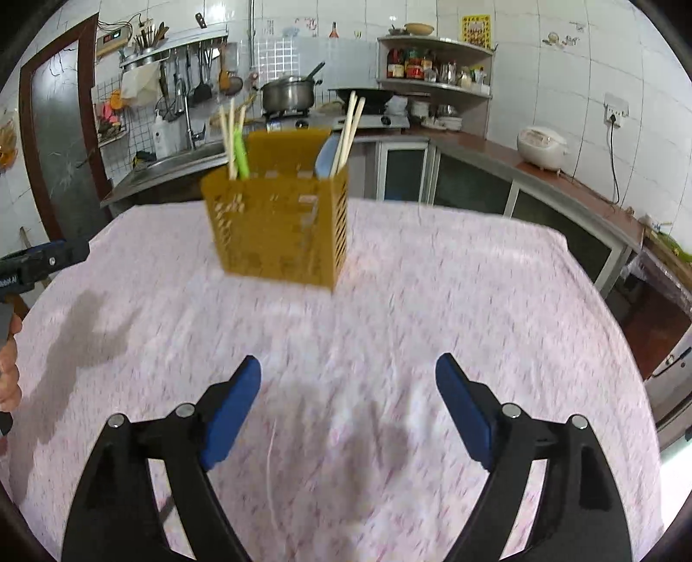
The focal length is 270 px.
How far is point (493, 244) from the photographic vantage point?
15.00 inches

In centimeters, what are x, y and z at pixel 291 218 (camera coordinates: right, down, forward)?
(-5.4, -6.5, 25.4)

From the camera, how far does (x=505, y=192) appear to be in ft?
3.042

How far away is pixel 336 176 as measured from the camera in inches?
9.16

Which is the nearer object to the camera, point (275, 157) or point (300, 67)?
point (275, 157)

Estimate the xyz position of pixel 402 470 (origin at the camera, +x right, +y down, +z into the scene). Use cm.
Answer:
(4.1, 13.6, 15.7)

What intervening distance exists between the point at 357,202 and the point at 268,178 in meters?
0.266

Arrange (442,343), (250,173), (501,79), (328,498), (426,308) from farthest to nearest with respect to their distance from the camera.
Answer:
1. (501,79)
2. (250,173)
3. (426,308)
4. (442,343)
5. (328,498)

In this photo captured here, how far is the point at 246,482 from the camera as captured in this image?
14.5 cm

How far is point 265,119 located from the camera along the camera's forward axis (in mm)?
1022

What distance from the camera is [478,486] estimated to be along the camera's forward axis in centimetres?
13.8

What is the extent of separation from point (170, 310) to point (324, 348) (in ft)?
0.640

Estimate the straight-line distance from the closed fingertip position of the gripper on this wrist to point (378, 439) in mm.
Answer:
97

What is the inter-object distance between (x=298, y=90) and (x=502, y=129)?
1236mm

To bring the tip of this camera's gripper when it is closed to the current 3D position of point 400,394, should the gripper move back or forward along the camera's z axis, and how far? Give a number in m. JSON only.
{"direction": "forward", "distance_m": 0.077}

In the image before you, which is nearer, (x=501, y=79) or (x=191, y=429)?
(x=191, y=429)

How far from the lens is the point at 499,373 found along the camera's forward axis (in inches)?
8.45

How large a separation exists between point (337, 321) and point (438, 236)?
0.224m

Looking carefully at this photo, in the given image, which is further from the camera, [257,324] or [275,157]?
[275,157]

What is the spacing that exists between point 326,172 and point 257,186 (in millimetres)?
79

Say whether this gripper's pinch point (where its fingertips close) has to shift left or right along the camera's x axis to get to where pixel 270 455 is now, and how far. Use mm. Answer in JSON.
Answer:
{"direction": "left", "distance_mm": 58}

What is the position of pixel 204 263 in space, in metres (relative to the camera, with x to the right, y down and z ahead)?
(-0.200, -0.029, 0.336)

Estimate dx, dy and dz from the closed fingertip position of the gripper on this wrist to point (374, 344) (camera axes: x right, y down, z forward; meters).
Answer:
(0.025, 0.021, 0.118)

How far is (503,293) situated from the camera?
0.298 metres

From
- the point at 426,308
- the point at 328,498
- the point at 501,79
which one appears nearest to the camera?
the point at 328,498

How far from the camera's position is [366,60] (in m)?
1.264

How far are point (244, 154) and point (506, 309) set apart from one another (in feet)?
1.223
